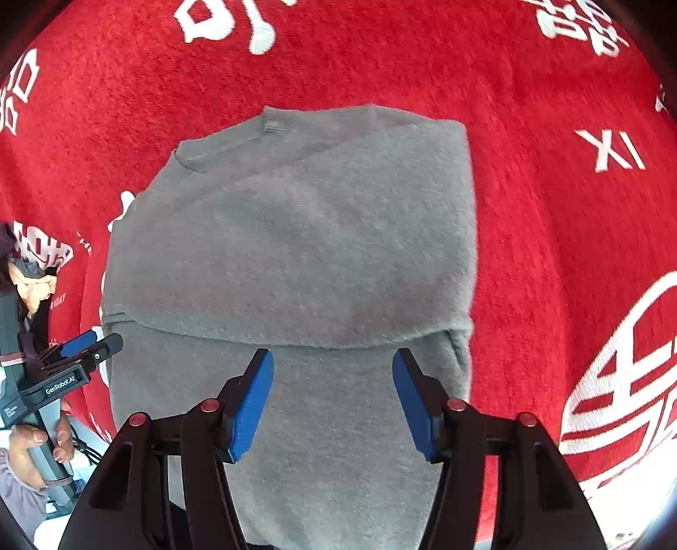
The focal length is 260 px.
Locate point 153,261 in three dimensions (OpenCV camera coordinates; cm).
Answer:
(-19.6, -3.3, 23.3)

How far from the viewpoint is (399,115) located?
17.9cm

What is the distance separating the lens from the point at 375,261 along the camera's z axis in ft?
0.537

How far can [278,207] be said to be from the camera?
0.636ft

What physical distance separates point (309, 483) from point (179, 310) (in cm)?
18.2

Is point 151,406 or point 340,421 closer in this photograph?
point 340,421

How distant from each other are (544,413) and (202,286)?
0.957 ft

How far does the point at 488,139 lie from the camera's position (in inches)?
6.52

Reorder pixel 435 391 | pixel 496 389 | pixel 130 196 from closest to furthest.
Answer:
pixel 435 391 → pixel 496 389 → pixel 130 196

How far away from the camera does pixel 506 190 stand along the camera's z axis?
0.156m

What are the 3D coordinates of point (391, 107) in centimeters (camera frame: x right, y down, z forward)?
(5.2, -17.1, 19.5)

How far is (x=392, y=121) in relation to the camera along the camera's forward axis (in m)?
0.180

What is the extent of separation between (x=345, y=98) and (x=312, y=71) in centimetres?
4.5

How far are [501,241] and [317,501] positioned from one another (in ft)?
0.752

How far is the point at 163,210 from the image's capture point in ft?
0.816

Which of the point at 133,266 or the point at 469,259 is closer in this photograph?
the point at 469,259

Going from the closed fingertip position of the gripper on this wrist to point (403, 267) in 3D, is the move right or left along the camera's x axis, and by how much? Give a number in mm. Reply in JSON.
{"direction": "right", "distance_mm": 41}

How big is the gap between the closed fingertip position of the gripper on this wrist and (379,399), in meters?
0.043

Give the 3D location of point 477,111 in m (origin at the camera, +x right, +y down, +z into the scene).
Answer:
(0.131, -0.167, 0.171)

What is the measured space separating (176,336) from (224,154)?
194 millimetres

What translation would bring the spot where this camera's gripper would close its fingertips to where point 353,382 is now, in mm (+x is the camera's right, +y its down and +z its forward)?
(10, 19, 26)

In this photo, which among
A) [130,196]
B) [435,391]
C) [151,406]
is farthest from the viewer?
[130,196]

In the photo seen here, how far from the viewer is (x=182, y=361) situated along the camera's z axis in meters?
0.201

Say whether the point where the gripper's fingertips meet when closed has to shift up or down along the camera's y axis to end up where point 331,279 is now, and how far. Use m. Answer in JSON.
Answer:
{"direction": "up", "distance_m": 0.045}

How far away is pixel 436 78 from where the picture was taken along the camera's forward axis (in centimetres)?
17.6

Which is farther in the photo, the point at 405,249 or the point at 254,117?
the point at 254,117

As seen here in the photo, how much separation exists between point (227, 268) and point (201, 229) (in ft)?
0.186
